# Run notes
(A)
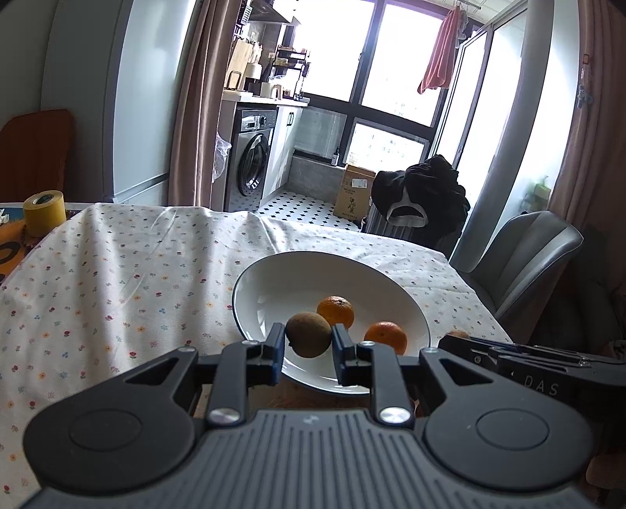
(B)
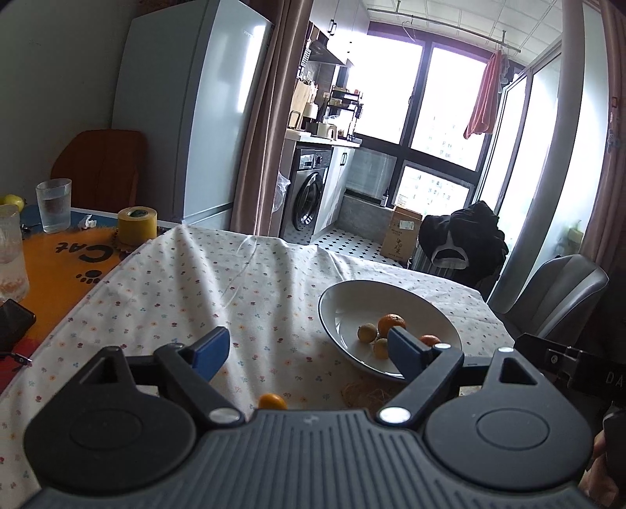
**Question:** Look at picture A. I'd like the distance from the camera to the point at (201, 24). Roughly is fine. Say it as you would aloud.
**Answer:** Seventy-eight centimetres

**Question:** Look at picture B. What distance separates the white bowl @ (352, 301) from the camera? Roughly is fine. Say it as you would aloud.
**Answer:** Forty-two centimetres

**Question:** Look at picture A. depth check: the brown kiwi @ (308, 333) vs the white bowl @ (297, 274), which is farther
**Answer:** The white bowl

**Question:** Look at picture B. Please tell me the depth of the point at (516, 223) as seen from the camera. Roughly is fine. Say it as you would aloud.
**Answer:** One hundred thirty-nine centimetres

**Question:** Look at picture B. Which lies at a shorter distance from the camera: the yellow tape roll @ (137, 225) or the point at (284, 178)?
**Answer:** The yellow tape roll @ (137, 225)

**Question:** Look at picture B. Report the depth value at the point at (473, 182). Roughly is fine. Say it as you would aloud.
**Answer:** Two hundred forty-three centimetres

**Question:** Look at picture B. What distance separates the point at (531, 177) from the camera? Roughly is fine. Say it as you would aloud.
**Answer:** One hundred twenty-six centimetres

